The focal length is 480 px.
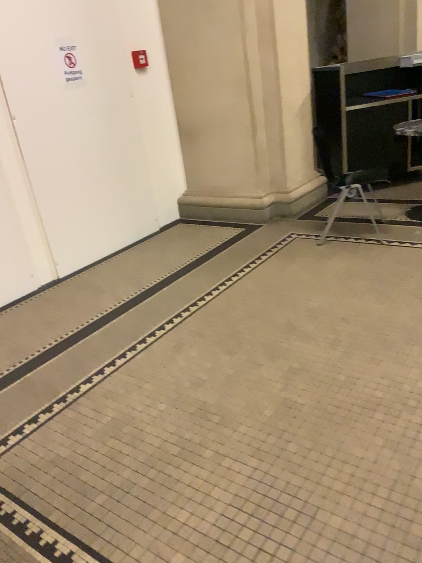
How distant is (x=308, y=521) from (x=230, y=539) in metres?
0.25

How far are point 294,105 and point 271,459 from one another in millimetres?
3484

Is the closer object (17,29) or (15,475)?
(15,475)

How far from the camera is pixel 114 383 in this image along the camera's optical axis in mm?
2374

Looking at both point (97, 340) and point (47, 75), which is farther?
point (47, 75)

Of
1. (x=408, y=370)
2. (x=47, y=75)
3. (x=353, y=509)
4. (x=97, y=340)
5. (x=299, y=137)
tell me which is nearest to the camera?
(x=353, y=509)

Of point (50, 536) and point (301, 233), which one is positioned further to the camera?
point (301, 233)

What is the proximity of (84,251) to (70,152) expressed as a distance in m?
0.80

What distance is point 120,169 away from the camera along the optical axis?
4233 mm

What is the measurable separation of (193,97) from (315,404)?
3290 millimetres

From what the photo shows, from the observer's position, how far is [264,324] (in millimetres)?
2705

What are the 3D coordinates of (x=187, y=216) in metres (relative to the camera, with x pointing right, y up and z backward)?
(-0.24, 0.64, -4.84)

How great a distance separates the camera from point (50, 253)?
12.3 ft

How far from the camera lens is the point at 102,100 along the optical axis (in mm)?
3970

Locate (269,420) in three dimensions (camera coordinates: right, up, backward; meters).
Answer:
(0.24, -0.57, -1.98)

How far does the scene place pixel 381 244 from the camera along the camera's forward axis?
3528 millimetres

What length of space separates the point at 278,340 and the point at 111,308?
3.93 feet

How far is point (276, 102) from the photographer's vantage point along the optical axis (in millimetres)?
4204

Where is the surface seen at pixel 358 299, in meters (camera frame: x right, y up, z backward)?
(0.85, -0.10, -2.81)

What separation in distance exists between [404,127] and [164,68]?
2.33 m

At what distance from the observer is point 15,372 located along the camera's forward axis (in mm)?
2618

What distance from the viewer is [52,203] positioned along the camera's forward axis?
3712mm

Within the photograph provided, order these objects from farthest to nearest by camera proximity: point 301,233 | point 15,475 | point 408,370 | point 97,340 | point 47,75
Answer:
point 301,233 > point 47,75 > point 97,340 > point 408,370 > point 15,475
